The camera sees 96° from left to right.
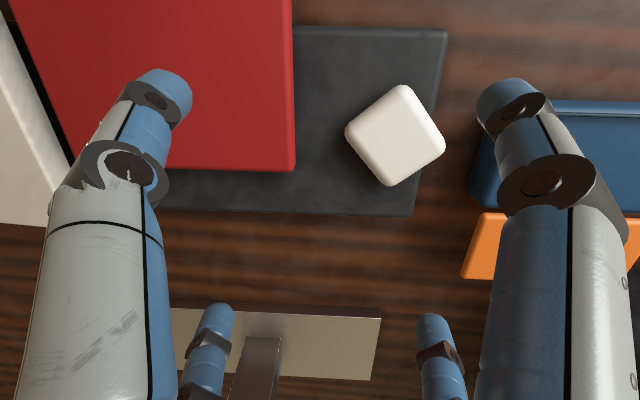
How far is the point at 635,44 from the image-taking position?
318mm

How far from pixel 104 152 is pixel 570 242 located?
0.090m

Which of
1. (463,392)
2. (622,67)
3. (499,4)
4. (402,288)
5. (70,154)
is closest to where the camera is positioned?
(463,392)

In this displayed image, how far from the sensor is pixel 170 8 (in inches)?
10.96

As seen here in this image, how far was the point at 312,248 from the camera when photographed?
48.0cm

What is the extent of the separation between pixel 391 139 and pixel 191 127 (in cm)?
23.1

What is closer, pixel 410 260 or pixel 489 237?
pixel 489 237

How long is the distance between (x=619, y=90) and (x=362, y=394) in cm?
73.6

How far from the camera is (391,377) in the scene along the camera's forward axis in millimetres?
653

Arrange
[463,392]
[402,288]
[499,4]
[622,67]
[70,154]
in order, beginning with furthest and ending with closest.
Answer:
1. [402,288]
2. [70,154]
3. [622,67]
4. [499,4]
5. [463,392]

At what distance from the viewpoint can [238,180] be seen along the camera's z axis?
1.307ft

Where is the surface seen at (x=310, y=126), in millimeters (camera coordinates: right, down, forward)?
(-12, -91, 357)

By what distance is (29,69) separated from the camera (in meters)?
0.339

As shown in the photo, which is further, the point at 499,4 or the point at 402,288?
the point at 402,288

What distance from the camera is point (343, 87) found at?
333 mm

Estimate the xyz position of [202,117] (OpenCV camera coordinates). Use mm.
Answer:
(-134, -94, 329)

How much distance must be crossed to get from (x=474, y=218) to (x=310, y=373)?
461 millimetres

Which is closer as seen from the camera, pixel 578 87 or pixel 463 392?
pixel 463 392

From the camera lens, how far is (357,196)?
1.320ft

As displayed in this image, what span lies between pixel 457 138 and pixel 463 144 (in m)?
0.013

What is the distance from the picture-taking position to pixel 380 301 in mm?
534

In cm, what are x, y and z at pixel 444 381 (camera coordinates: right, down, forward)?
(5.3, 7.7, 12.3)

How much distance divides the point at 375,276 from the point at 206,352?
40.4 centimetres
